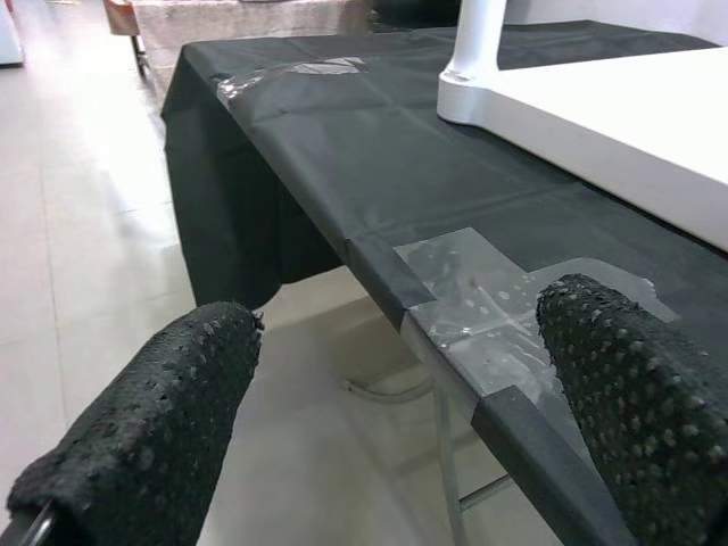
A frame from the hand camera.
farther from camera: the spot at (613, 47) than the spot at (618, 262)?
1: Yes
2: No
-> 1
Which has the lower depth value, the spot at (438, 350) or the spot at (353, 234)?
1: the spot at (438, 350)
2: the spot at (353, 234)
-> 1
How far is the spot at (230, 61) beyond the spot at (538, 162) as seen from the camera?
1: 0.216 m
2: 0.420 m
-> 1
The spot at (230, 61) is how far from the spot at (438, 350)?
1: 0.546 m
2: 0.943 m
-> 1
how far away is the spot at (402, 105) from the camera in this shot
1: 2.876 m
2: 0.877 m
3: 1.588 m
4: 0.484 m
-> 4
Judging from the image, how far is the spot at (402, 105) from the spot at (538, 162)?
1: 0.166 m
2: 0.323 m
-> 1
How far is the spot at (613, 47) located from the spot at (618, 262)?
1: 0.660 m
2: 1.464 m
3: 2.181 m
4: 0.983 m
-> 1
